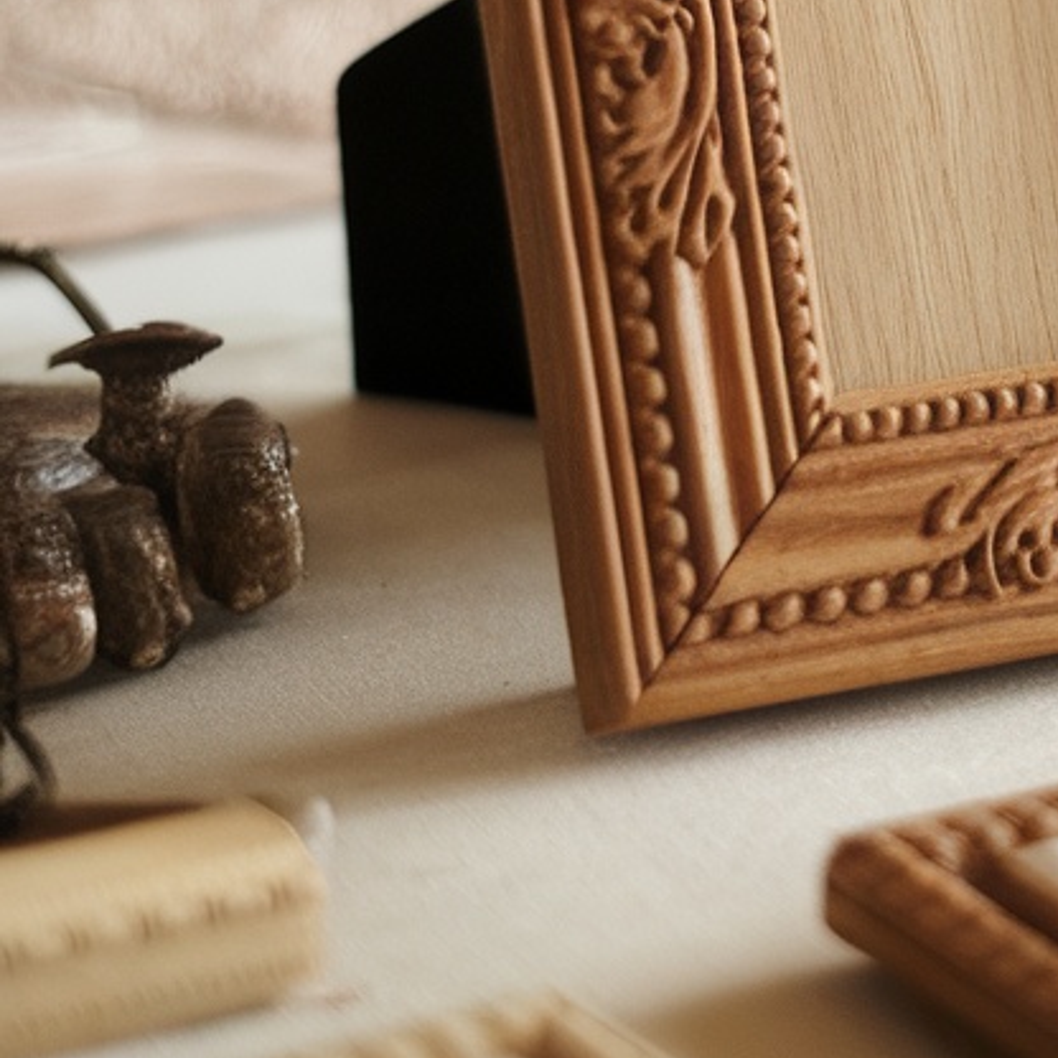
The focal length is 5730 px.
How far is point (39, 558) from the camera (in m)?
0.730
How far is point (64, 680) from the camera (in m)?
0.739
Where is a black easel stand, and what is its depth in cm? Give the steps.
Pixel: (431, 222)
Edge pixels: (410, 26), (448, 400)
Size in pixels = √((448 - 410)² + (400 - 26)²) = 376 px
True size ≈ 5.3 cm
Distance = focal length · true size / size in pixels = 5730 · 5.3 / 376 = 80.8 cm
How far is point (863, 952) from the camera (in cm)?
69.3
